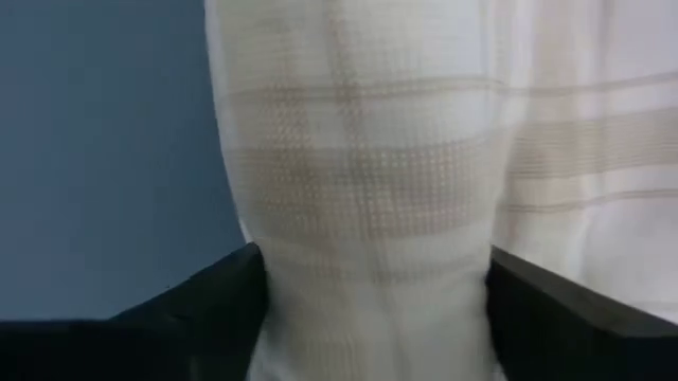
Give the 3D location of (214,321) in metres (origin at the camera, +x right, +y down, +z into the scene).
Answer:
(-0.024, 0.025, 0.065)

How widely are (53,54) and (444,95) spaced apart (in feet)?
0.377

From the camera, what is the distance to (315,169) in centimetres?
7.7

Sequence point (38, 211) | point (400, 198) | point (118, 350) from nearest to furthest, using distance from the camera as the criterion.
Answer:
point (118, 350), point (400, 198), point (38, 211)

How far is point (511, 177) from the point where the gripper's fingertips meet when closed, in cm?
5.8

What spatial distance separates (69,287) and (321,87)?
0.113 meters

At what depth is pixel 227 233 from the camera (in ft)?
0.390

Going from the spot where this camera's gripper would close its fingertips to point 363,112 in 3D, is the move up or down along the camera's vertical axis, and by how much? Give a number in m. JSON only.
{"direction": "up", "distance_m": 0.035}

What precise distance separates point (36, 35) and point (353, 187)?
10.7 cm

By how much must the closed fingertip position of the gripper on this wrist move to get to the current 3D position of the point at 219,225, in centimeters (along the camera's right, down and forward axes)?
(-5.2, -0.7, 0.9)

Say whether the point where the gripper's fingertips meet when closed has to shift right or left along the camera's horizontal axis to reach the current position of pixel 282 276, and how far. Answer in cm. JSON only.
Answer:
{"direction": "left", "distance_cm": 2.5}

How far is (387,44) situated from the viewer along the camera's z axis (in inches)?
2.77

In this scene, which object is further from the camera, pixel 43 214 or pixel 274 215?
pixel 43 214

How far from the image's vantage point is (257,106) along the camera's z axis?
0.078 metres

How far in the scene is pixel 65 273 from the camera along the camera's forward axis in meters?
0.115

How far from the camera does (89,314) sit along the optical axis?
0.119m

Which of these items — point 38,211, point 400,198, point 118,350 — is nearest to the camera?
point 118,350

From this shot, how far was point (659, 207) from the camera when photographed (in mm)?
132

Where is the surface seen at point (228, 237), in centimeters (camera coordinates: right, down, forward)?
(-3.9, 1.6, 11.9)

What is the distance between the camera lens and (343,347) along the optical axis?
8.5cm

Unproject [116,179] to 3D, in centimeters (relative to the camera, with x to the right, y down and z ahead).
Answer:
(-7.3, -0.4, 11.2)

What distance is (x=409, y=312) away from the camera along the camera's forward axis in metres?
0.082

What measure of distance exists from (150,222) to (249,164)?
0.181 feet

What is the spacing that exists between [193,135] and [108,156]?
28mm

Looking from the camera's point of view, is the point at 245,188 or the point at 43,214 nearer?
the point at 245,188

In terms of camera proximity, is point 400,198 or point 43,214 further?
point 43,214

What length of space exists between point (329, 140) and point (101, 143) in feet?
0.268
